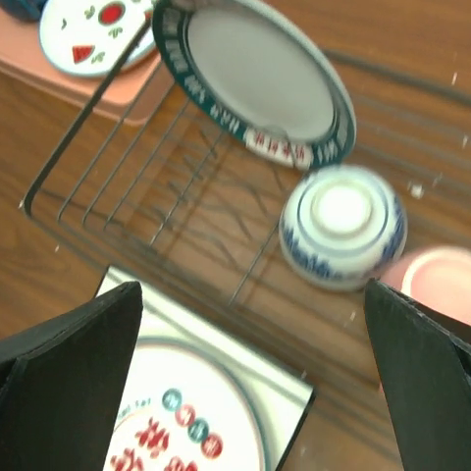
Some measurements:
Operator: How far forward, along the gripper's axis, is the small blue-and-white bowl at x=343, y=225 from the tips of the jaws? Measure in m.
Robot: 0.131 meters
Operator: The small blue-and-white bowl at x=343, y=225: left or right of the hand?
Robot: right
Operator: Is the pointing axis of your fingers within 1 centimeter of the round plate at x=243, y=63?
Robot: no
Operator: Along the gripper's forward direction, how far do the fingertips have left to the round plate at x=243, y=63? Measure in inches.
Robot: 9.3 inches
